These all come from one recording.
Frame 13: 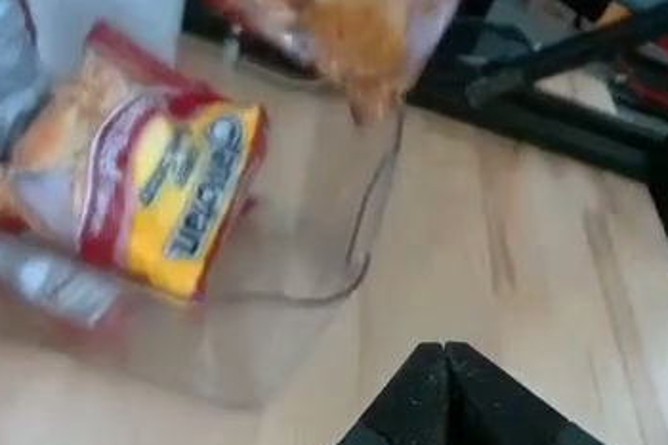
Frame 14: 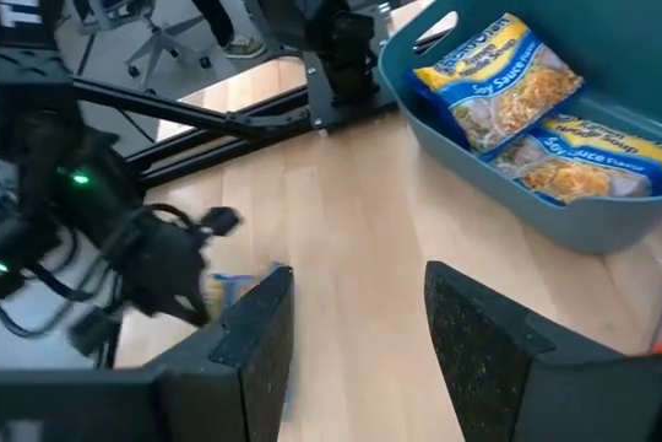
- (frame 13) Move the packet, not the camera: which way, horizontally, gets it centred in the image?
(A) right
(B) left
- A
